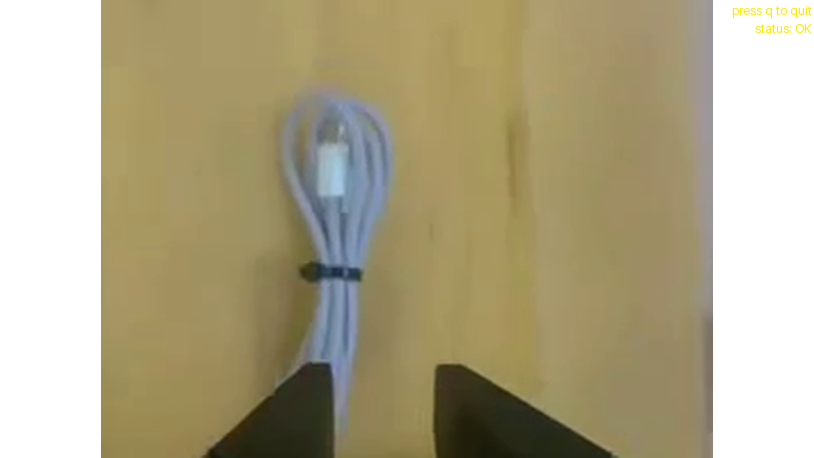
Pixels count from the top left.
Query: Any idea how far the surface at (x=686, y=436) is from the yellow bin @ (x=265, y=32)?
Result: roughly 244 mm
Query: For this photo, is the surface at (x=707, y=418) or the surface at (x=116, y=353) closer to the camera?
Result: the surface at (x=116, y=353)
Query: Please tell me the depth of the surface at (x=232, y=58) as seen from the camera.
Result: roughly 236 mm
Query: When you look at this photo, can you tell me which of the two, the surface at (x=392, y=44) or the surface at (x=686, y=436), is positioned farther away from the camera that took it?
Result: the surface at (x=686, y=436)
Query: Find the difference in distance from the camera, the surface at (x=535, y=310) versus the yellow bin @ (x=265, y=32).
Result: roughly 52 mm
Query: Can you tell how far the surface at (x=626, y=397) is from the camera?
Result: roughly 316 mm
